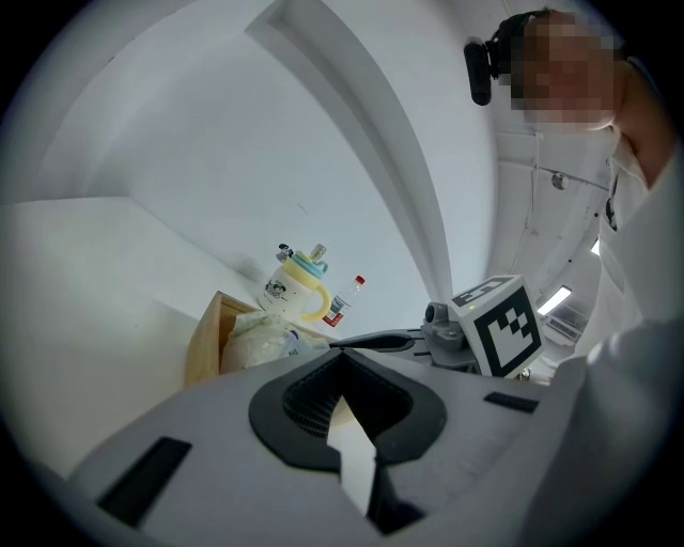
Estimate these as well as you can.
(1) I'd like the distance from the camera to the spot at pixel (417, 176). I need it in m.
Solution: ~0.590 meters
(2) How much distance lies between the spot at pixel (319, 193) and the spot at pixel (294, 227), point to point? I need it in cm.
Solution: ~13.6 centimeters
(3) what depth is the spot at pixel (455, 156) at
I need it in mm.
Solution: ~613 millimeters
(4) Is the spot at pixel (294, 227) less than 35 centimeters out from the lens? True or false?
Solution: false
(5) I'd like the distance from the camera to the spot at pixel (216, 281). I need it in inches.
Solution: ~11.9 inches
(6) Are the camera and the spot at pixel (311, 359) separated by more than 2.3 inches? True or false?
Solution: true
